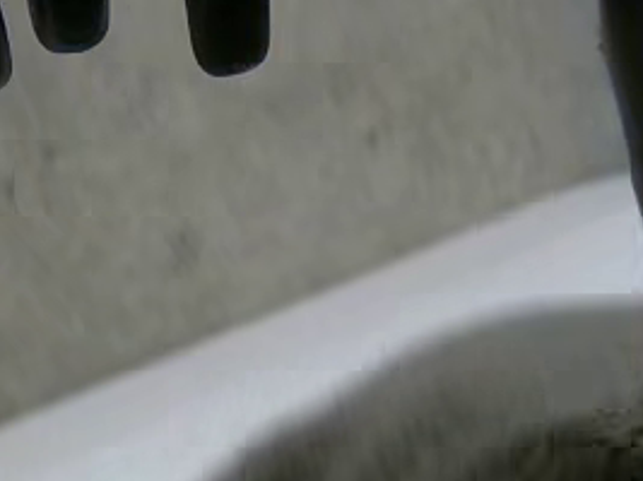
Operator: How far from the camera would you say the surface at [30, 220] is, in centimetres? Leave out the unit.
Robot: 63.5
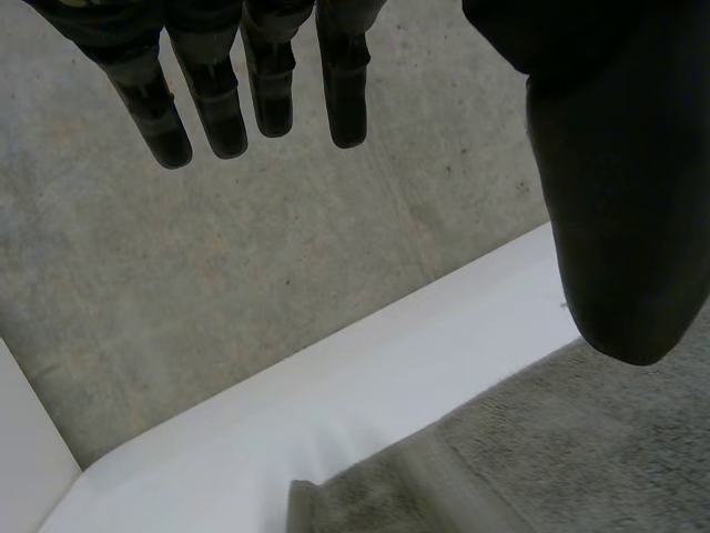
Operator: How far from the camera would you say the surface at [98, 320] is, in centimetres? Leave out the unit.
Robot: 58.5
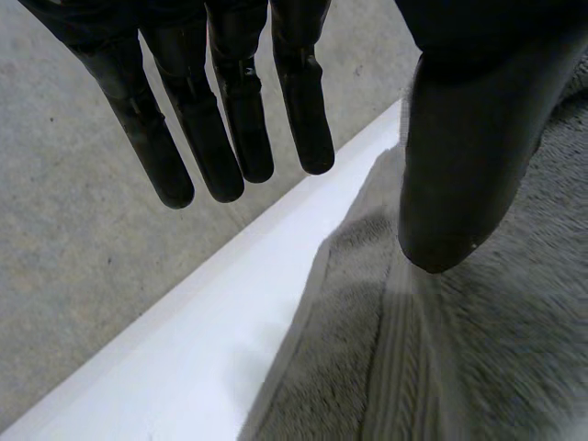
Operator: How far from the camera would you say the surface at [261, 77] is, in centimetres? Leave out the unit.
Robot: 68.8
